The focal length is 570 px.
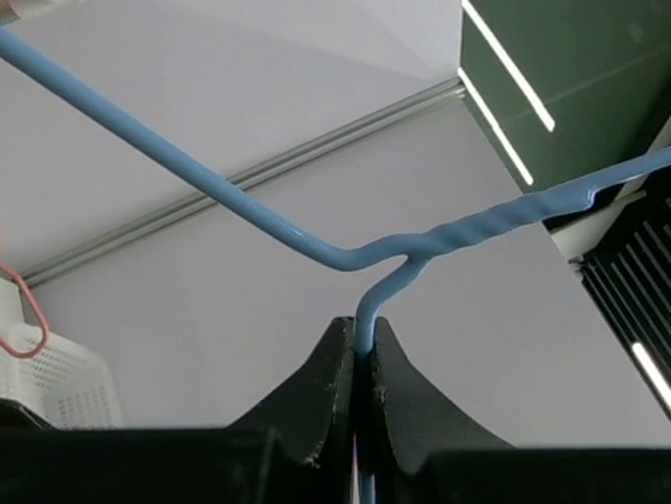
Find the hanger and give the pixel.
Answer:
[375, 256]

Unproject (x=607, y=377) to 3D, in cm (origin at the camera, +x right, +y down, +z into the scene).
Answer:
(43.6, 20.1, 89.2)

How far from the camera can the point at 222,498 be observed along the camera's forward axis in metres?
0.033

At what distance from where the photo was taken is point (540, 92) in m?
1.704

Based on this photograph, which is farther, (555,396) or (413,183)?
(413,183)

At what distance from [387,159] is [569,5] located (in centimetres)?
72.0

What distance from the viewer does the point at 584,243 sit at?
10.621 feet

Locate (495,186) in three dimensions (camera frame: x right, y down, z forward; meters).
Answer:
(0.297, -0.121, 1.047)

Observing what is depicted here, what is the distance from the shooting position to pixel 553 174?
225.3 centimetres

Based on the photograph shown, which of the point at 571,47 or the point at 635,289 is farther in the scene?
the point at 635,289

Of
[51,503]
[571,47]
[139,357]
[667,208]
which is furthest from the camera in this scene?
[667,208]

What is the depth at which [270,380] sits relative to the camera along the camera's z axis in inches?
39.52

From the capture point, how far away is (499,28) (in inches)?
55.30

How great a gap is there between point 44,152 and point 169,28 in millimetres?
286

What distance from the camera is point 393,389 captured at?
94 millimetres

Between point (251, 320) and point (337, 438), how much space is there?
0.991 m

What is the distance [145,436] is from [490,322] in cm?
96.5

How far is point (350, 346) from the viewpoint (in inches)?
4.71
